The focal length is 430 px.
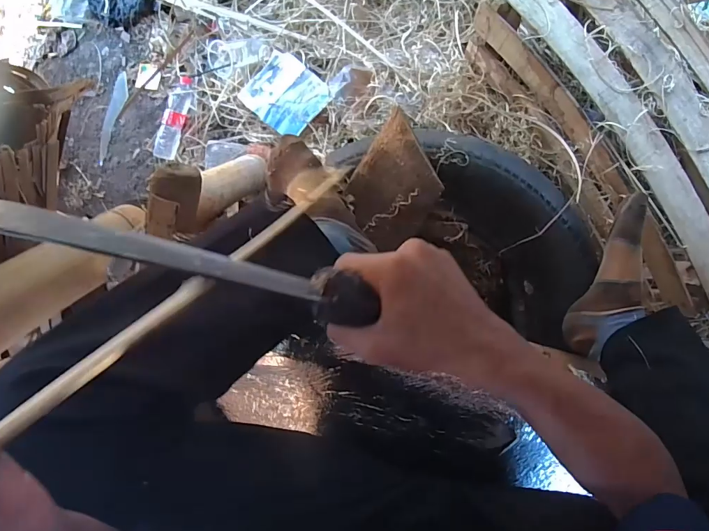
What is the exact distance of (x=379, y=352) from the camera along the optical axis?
27.5 centimetres

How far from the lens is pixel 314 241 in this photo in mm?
447

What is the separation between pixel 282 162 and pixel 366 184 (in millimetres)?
119

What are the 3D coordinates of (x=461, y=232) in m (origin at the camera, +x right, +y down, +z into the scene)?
(0.159, -0.051, 0.621)

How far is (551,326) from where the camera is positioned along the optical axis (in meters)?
0.588

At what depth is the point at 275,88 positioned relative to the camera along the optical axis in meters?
0.880

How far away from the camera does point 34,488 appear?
11.0cm

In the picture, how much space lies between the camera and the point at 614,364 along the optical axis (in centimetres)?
46.9

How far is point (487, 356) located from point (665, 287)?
57.0 centimetres

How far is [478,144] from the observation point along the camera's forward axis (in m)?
0.575

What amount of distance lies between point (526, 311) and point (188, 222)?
1.667ft

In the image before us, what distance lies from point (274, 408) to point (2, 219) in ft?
1.372

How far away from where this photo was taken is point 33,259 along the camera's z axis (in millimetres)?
363

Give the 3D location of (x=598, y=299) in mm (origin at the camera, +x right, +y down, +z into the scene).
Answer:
(327, 36, 504)

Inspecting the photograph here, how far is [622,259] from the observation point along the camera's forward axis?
0.472 m

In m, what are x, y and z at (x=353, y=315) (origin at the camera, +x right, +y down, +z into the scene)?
(-0.001, 0.031, 0.269)
